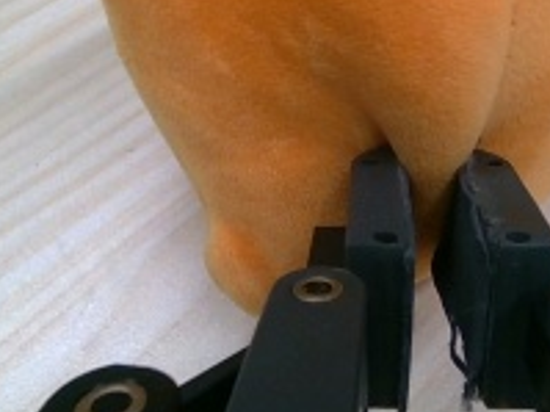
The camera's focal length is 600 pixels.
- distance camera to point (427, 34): 88 mm
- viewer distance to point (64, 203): 161 mm
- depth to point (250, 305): 118 mm
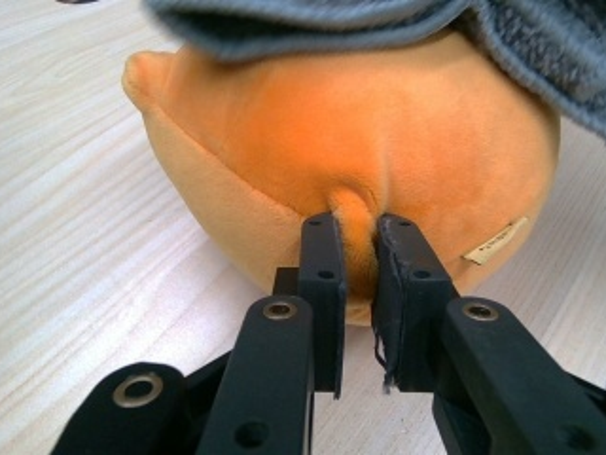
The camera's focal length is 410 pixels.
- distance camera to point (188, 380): 67 mm
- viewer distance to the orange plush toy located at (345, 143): 99 mm
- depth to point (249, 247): 110 mm
